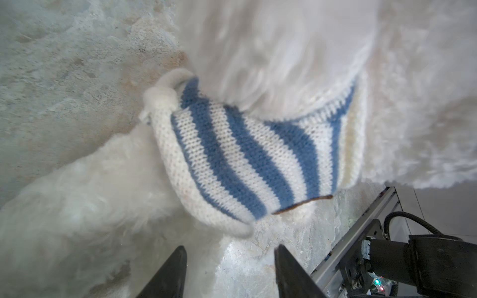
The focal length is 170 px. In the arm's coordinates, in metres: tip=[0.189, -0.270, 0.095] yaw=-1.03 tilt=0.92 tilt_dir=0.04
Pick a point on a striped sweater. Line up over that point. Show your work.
Striped sweater: pixel (246, 167)
Where the gripper would land: (180, 238)
Error right in the image ≈ -0.011 m, after correcting for the viewing angle (in raw pixels, the point is right of the landing spot)
Error up in the image ≈ 0.040 m
Image right, in the arm's axes = (cos(yaw), sin(yaw)) = (cos(-1.03), sin(-1.03)) = (0.515, -0.857)
Image up, in the arm's axes = (-sin(yaw), cos(yaw)) = (0.857, 0.515)
Move = error right * image right + error up * image up = -0.011 * (0.515, -0.857) + 0.040 * (0.857, 0.515) = (0.029, 0.030) m
Target = tip + move = (0.189, -0.270) + (0.029, 0.030) = (0.218, -0.240) m
Distance to move = sqrt(0.029^2 + 0.030^2) = 0.042 m
Lined up before the move (within 0.02 m)? 0.042 >= 0.02, so no
